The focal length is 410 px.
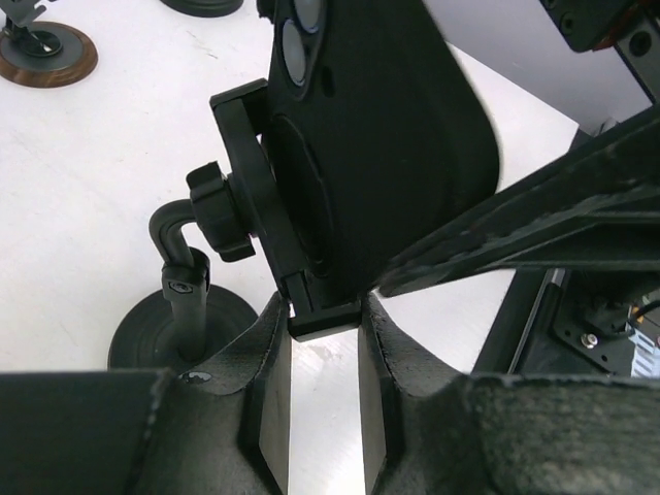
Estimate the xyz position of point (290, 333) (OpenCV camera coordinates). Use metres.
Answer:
(-0.012, 0.023, 0.117)

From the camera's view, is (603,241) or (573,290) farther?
(573,290)

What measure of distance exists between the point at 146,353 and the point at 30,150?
0.224 m

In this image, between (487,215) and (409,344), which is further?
(409,344)

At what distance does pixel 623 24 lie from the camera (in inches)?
4.13

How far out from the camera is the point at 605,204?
0.219 ft

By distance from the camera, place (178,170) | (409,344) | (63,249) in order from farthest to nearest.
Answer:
(178,170)
(63,249)
(409,344)

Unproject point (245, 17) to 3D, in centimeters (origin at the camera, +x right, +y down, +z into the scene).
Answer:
(-11.1, -30.4, 51.5)

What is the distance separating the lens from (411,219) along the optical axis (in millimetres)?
83

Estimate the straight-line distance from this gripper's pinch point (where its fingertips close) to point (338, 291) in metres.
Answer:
0.024

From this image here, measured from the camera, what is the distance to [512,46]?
1.961 feet

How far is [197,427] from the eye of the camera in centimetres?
4.8

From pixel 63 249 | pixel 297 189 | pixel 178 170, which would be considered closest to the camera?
pixel 297 189

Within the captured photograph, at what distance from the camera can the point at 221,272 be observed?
34.1 centimetres

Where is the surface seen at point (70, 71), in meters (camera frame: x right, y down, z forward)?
(-0.259, -0.181, 0.396)

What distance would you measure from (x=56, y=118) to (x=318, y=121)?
38.4 centimetres

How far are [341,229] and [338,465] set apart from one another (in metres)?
0.242

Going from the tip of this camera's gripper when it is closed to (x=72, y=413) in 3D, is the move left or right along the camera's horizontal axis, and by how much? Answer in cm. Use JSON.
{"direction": "left", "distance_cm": 1.9}

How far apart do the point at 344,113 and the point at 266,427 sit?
0.226ft

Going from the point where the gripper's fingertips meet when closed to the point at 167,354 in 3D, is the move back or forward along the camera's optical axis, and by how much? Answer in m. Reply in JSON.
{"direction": "forward", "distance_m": 0.133}

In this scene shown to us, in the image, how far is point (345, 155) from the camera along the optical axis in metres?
0.098

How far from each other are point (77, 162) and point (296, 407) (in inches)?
11.31

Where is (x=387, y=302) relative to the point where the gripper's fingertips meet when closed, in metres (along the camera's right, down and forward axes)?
(0.051, 0.027, 0.216)

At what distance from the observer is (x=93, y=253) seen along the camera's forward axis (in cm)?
32.3

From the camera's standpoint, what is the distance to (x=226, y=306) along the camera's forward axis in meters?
0.314

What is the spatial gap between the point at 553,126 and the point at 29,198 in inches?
24.18
